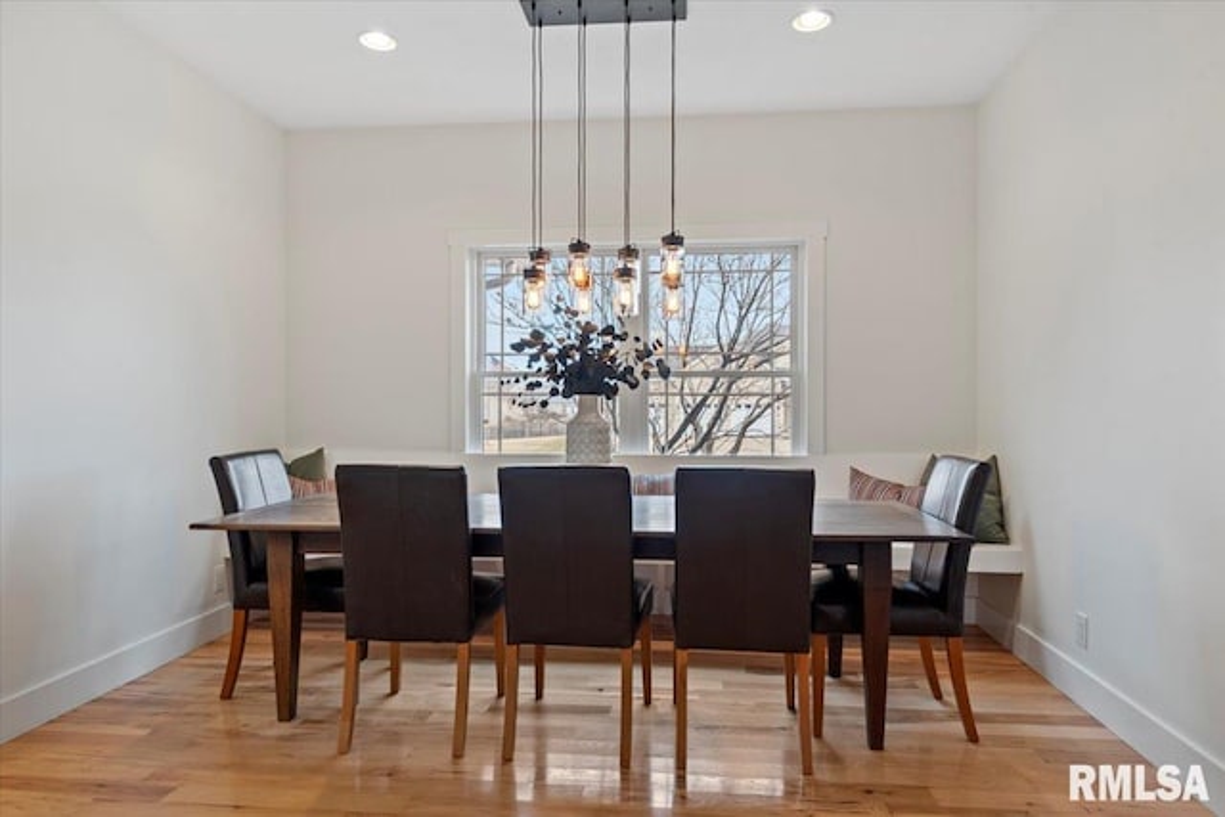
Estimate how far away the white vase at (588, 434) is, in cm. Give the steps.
Edges: (588, 395), (588, 464)
Real span ≈ 27.2 cm
Apparent span = 464 - 395 = 69 px
Focal length ≈ 710 px
Distance = focal length × real span / apparent span = 710 × 27.2 / 69 = 279.9 cm
